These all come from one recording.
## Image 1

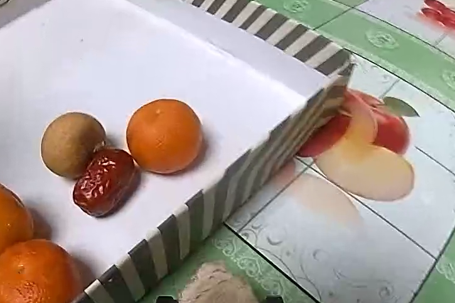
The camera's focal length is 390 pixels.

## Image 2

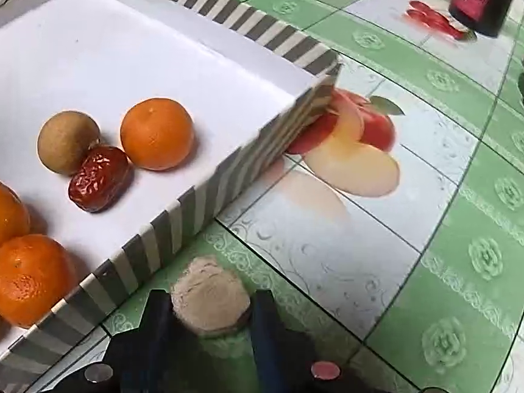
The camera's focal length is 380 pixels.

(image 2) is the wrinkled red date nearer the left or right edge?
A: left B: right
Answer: A: left
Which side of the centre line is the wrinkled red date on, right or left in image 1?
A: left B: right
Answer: A: left
